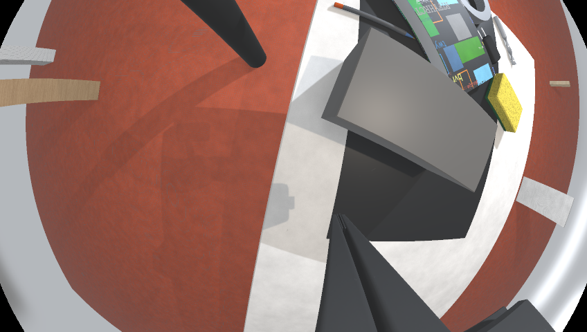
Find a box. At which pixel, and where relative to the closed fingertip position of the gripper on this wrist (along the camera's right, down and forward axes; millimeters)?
(411, 110), offset (57, -80, -11)

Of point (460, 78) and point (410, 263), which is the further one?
point (410, 263)

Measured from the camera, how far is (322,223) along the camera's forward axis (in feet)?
0.847

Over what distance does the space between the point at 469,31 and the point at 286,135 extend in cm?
32.3

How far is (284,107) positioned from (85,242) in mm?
2483

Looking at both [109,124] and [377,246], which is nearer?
[377,246]

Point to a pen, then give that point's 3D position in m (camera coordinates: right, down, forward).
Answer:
(372, 19), at (0.101, -0.187, 0.187)

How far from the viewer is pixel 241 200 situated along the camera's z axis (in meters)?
0.919

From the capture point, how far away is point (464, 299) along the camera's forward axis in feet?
3.755

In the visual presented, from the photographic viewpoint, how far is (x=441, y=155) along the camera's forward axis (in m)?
0.133

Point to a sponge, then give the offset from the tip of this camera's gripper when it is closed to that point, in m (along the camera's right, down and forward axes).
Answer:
(501, 102), offset (0.299, -0.139, 0.036)

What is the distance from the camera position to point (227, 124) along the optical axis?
83.5cm

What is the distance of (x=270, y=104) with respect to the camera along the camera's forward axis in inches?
31.91

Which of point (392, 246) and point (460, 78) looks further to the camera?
point (392, 246)

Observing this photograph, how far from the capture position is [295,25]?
721mm

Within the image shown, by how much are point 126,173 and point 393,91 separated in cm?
137.1

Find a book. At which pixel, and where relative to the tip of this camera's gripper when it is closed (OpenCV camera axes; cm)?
(449,39), offset (17.6, -20.7, 2.7)

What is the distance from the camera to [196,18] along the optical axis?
70.9 centimetres

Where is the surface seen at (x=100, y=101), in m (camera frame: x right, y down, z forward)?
(-1.288, -0.432, 0.810)

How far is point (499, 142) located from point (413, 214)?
234 mm

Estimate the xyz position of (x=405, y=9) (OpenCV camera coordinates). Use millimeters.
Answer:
(150, -210, 174)
